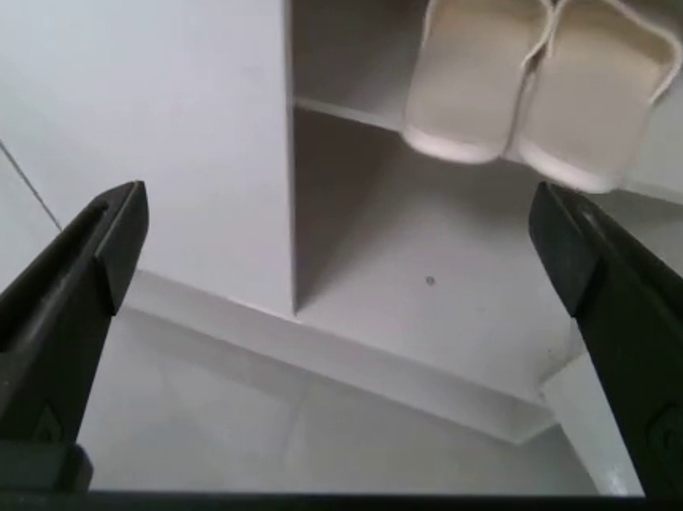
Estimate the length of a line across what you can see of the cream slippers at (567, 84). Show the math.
True size ≈ 16.3 cm
Edge pixels: (420, 52), (653, 104)
Apparent size = √((653 − 420)² + (104 − 52)²) = 239 px
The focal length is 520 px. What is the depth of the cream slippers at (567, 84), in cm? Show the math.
Distance from the camera = focal length × true size / apparent size = 520 × 16.3 / 239 = 35.5 cm
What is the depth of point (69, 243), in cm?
10.1
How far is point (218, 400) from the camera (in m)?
0.63
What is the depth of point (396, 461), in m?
0.59
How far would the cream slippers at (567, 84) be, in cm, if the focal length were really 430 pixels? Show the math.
Distance from the camera = focal length × true size / apparent size = 430 × 16.3 / 239 = 29.3 cm
